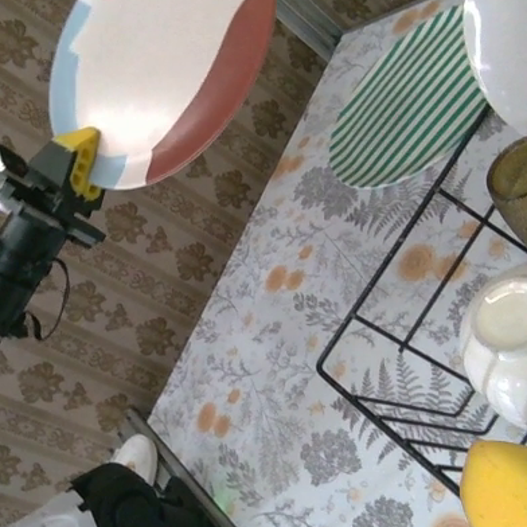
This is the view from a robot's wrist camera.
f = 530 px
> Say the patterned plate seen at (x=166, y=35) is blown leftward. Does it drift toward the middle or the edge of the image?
the edge
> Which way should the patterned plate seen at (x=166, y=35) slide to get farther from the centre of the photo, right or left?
left
